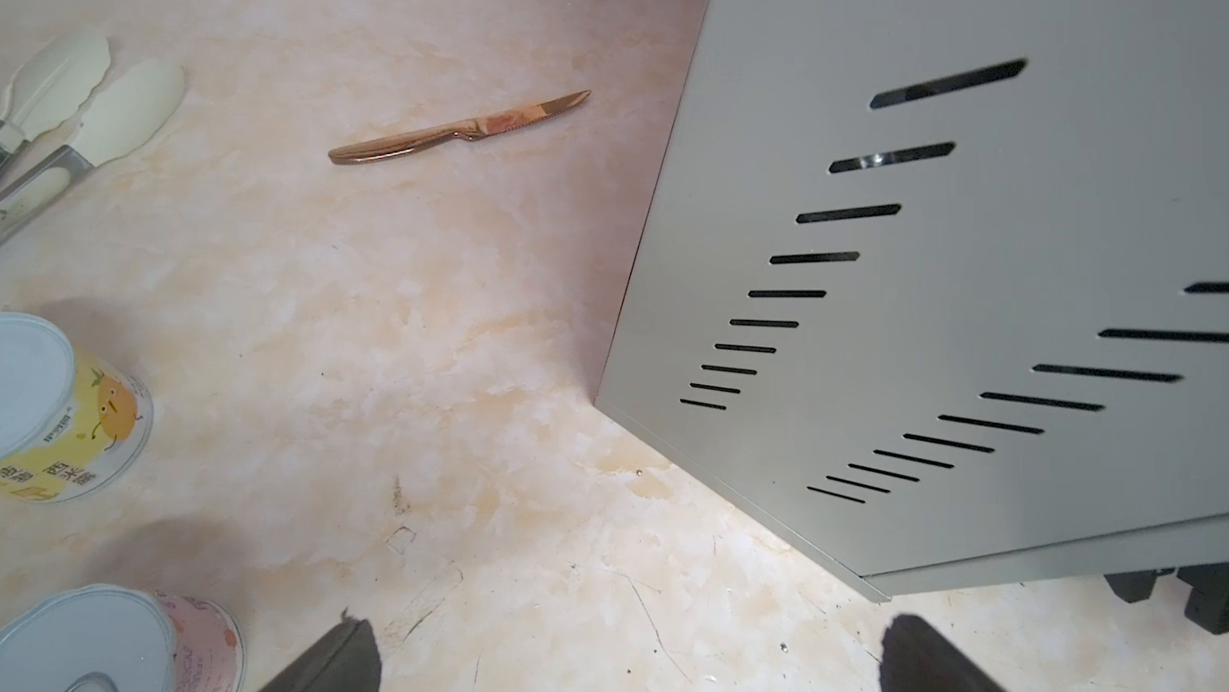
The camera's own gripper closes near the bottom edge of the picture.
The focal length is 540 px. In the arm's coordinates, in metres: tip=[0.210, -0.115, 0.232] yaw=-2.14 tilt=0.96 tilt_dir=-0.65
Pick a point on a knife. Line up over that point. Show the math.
Knife: at (458, 132)
Where the gripper would land: (567, 656)
Gap right in the picture ≈ -0.103 m
Gap up in the picture ≈ 0.344 m
Picture right, in the arm's axes = (cos(yaw), sin(yaw)) = (cos(-2.14), sin(-2.14)) = (-0.539, -0.842)
Picture up, in the arm's axes = (-sin(yaw), cos(yaw)) = (0.842, -0.539)
Move = gap right × picture right + gap up × picture up = -0.103 × (-0.539, -0.842) + 0.344 × (0.842, -0.539) = (0.345, -0.099) m
New position = tip + move = (0.210, -0.115) + (0.345, -0.099) = (0.555, -0.214) m
Length of the move = √(0.345² + (-0.099)²) = 0.359 m
Already lined up (within 0.02 m)? 0.359 ≥ 0.02, so no
